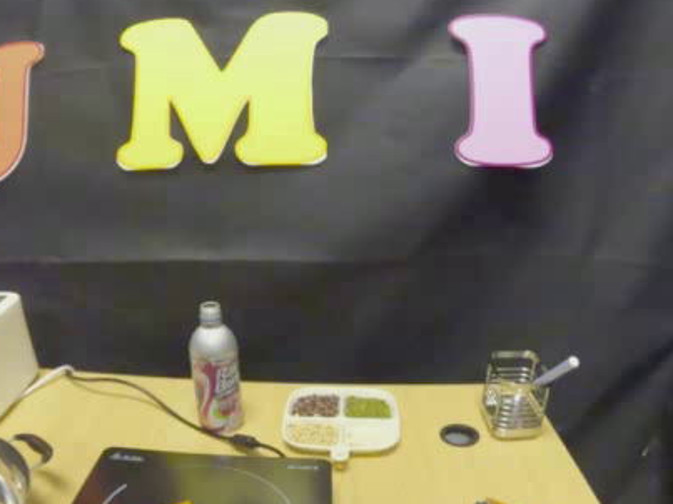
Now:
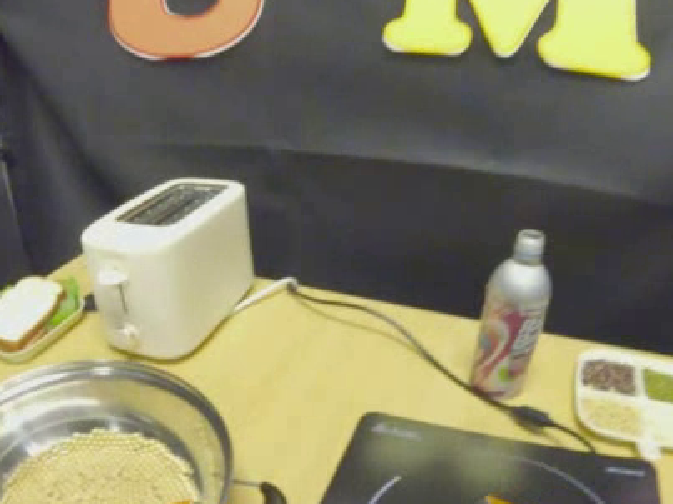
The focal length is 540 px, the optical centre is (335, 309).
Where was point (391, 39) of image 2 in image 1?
[123, 160]
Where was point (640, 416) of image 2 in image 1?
[338, 431]
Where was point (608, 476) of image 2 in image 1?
[290, 473]
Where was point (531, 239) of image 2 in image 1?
[210, 308]
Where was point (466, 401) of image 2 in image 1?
[196, 437]
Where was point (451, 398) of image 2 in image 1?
[185, 436]
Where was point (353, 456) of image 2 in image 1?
[93, 478]
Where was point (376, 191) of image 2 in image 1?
[124, 285]
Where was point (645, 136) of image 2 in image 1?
[330, 209]
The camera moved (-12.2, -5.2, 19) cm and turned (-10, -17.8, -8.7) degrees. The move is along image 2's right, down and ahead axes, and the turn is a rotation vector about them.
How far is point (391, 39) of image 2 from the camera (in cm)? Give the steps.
Same point in image 1: (123, 160)
Lens distortion: too large to triangulate
Depth: about 66.4 cm
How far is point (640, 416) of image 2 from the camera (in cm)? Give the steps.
Same point in image 1: (338, 431)
Lens distortion: too large to triangulate
Depth: about 50.3 cm
